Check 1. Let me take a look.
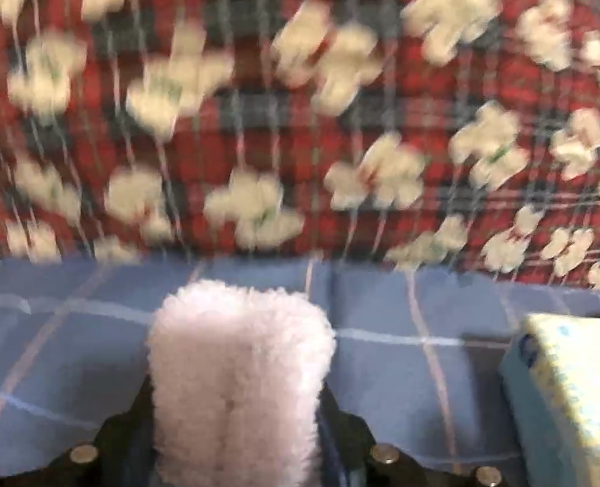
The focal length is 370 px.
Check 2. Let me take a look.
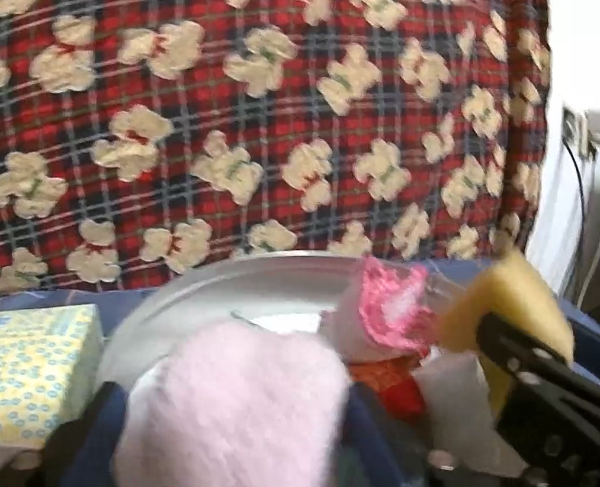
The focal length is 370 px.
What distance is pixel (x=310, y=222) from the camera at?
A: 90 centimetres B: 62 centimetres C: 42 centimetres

C: 42 centimetres

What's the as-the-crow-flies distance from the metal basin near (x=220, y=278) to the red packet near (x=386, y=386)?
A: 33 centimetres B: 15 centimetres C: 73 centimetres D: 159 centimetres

B: 15 centimetres

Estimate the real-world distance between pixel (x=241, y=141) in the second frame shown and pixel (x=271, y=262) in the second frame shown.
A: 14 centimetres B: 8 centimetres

A: 14 centimetres

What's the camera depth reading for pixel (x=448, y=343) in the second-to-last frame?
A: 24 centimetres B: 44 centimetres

A: 24 centimetres

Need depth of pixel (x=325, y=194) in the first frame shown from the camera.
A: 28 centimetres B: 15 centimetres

A: 28 centimetres

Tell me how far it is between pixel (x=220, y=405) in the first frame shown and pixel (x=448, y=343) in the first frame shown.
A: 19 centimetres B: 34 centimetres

A: 19 centimetres

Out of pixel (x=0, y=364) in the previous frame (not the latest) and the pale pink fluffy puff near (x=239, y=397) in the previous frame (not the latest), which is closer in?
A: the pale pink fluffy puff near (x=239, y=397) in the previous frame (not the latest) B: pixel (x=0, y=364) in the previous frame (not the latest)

A: the pale pink fluffy puff near (x=239, y=397) in the previous frame (not the latest)

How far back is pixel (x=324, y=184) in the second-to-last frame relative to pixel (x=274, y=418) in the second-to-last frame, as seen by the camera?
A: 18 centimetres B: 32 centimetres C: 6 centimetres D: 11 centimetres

A: 18 centimetres

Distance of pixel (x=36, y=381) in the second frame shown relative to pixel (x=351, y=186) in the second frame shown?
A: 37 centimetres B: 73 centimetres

A: 37 centimetres

